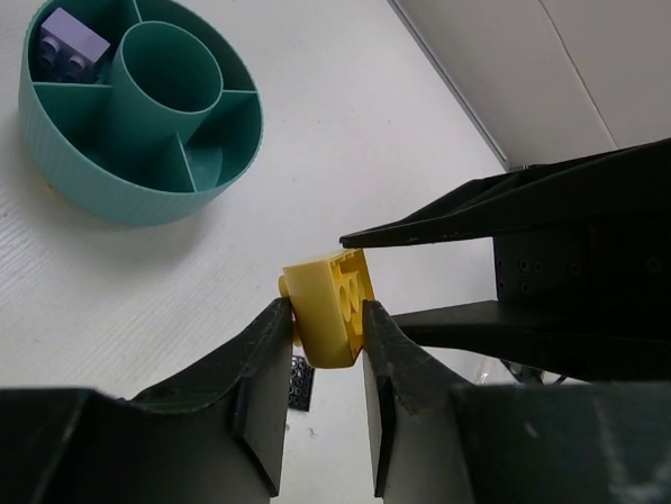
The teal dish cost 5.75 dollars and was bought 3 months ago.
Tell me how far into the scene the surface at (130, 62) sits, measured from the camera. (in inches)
11.3 inches.
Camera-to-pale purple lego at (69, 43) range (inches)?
10.4 inches.
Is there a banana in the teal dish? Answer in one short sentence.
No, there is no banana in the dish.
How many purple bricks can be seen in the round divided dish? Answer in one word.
One
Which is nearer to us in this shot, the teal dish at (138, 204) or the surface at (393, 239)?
The surface at (393, 239).
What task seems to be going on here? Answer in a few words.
Gripping or handing over a yellow toy brick
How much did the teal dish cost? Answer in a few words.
5.75 dollars
